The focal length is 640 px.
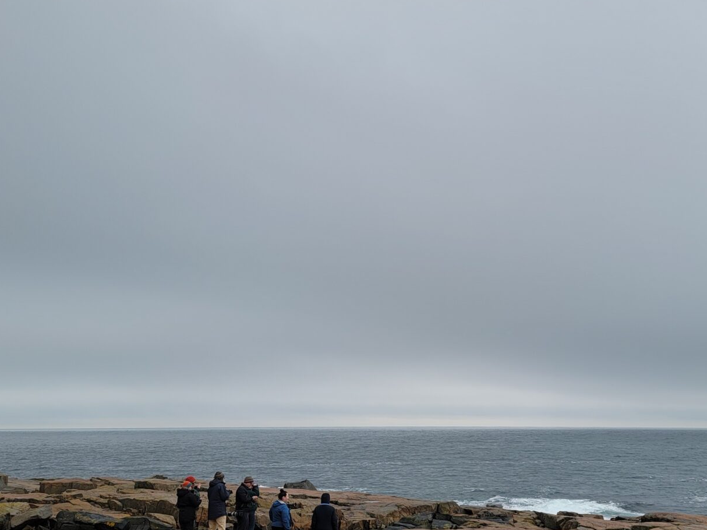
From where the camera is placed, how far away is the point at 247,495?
22.4m

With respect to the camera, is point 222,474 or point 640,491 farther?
point 640,491

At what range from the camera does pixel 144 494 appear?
3295cm

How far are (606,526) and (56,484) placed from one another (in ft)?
95.3

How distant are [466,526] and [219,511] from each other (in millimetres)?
16312

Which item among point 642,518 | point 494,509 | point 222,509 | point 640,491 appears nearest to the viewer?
point 222,509

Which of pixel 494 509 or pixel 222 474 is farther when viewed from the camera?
pixel 494 509

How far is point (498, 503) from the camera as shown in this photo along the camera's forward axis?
60.3 m

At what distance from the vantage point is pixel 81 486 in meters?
36.9

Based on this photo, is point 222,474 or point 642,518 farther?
point 642,518

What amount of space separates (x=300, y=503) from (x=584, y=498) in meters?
44.9

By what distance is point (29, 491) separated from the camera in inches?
1380

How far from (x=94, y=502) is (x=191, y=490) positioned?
11744mm

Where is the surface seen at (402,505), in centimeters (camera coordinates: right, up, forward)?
(286, -1370, 3578)

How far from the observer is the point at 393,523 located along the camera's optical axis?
32.9 metres

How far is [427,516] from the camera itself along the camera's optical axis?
35.4 meters

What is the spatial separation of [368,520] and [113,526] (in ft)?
40.2

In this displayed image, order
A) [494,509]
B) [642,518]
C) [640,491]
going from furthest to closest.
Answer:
[640,491] > [494,509] > [642,518]

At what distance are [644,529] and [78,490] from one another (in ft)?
92.2

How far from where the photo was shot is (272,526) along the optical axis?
19018mm

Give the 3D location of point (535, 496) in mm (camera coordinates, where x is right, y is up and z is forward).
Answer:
(20190, -25768, 68007)

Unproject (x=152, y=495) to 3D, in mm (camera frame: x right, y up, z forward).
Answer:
(-9592, -11388, 32741)

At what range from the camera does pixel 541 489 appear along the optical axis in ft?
245
